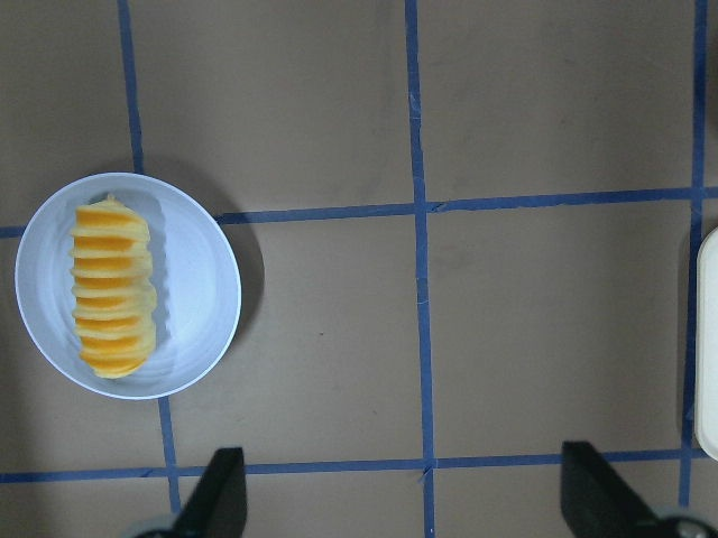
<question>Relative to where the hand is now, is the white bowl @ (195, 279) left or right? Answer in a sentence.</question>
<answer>The answer is left.</answer>
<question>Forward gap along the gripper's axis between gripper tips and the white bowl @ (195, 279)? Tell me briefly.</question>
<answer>The white bowl @ (195, 279): 31.6 centimeters.</answer>
